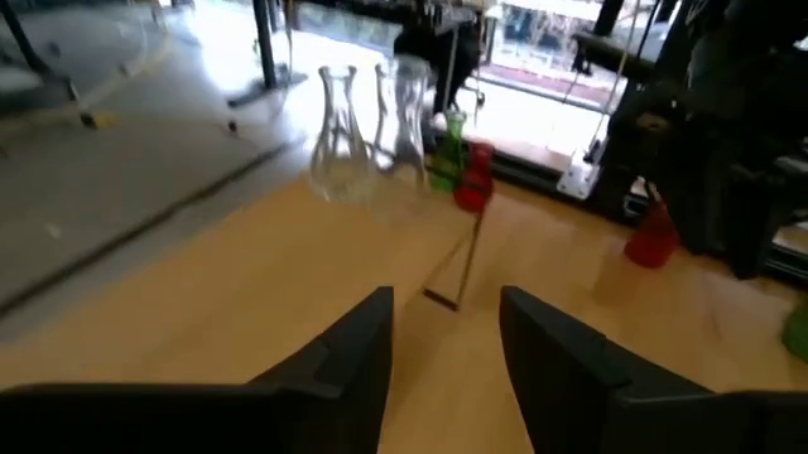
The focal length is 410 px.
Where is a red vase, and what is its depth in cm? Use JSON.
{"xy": [475, 187], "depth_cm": 64.8}
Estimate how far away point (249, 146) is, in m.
2.259
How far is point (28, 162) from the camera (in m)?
1.963
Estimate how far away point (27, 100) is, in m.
2.317
